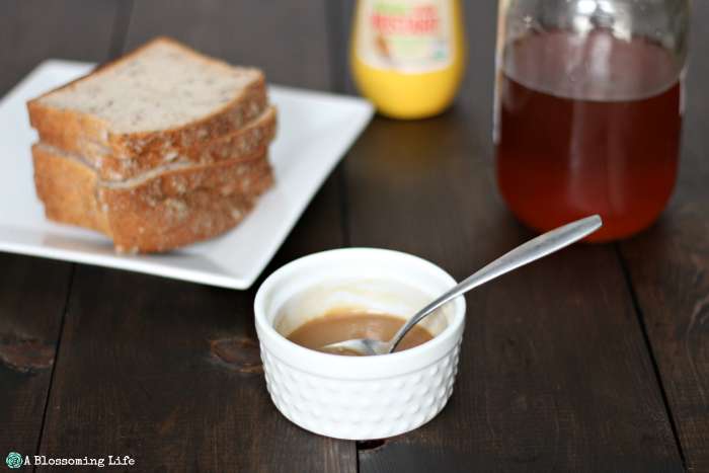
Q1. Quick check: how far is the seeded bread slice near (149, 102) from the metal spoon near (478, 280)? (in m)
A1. 0.231 m

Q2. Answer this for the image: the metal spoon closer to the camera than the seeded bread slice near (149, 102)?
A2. Yep

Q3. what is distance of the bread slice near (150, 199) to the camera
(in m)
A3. 0.777 m

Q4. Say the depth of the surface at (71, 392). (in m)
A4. 0.697 m

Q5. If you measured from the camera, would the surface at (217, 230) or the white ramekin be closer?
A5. The white ramekin

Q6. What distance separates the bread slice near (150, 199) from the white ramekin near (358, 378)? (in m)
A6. 0.187 m

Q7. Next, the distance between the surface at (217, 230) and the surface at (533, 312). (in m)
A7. 0.165 m

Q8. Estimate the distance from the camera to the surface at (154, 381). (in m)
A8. 0.703 m

